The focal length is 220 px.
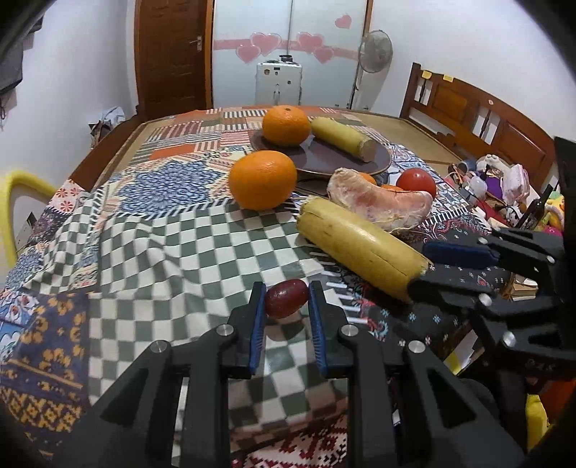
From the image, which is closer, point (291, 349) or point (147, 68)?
point (291, 349)

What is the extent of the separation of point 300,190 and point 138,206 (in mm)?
182

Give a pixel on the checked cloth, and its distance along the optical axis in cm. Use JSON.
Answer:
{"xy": [179, 252], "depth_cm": 16.5}

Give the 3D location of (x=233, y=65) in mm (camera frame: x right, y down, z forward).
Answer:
(-498, -1502, 1538)

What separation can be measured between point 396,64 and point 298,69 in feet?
2.894

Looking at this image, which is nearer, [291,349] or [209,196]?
[291,349]

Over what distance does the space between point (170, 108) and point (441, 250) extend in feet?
9.395

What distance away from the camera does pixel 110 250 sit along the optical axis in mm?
150

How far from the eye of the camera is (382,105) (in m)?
1.699

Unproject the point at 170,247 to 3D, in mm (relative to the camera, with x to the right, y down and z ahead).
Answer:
(-100, 13, 167)

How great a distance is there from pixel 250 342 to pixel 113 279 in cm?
14.3

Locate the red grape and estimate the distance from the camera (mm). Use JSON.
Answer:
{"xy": [287, 297], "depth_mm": 112}

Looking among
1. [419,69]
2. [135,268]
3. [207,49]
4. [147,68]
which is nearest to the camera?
[135,268]

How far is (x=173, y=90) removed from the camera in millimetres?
1913

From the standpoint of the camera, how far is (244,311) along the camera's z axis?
9.3cm

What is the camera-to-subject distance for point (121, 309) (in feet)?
0.376

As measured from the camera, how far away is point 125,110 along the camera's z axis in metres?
1.668

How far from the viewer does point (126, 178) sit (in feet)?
0.795

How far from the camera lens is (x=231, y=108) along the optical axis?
1.119 m
